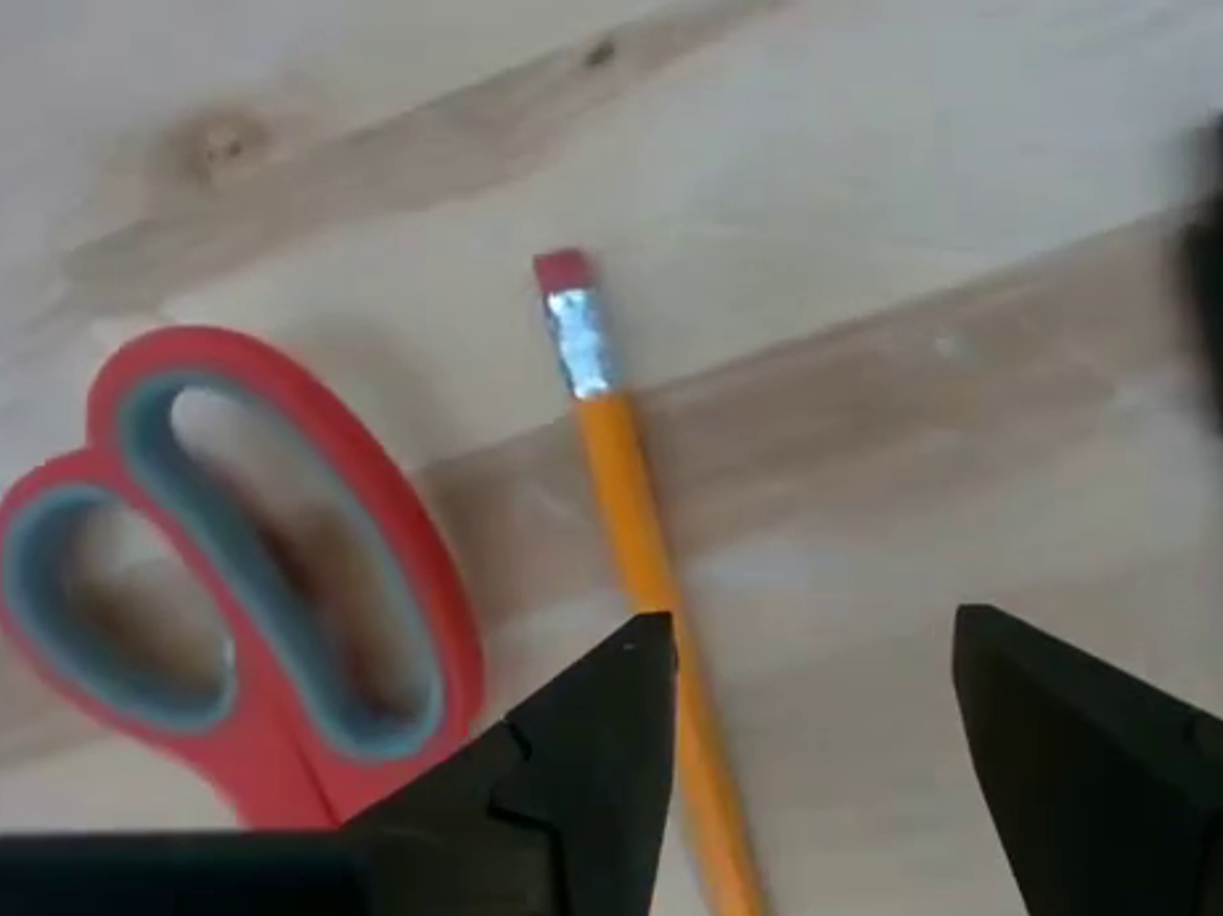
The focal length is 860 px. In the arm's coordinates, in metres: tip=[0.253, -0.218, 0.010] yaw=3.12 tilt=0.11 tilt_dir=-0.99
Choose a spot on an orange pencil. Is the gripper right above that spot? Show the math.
Orange pencil: at (641, 541)
Where the gripper would land: (806, 588)
Gap right in the image: about -0.024 m
Gap up in the image: about 0.006 m
Image right, in the arm's axes = (cos(yaw), sin(yaw)) = (cos(3.12), sin(3.12)) = (-1.000, 0.022)
Image up, in the arm's axes = (-sin(yaw), cos(yaw)) = (-0.022, -1.000)
Move = gap right * image right + gap up * image up = -0.024 * (-1.000, 0.022) + 0.006 * (-0.022, -1.000) = (0.024, -0.007) m
Target = tip + move = (0.253, -0.218) + (0.024, -0.007) = (0.277, -0.225) m
Distance to move = sqrt(0.024^2 + (-0.007)^2) = 0.025 m
Lined up (within 0.02 m)? 0.025 >= 0.02, so no
